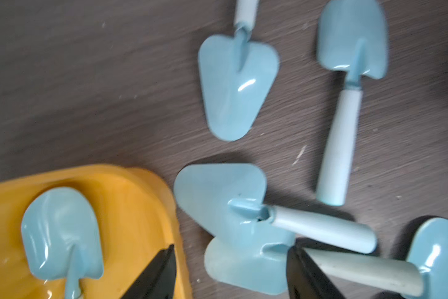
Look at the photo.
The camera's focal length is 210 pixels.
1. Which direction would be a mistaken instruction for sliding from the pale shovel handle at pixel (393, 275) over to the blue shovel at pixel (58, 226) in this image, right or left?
Right.
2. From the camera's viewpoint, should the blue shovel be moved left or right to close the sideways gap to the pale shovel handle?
Right.
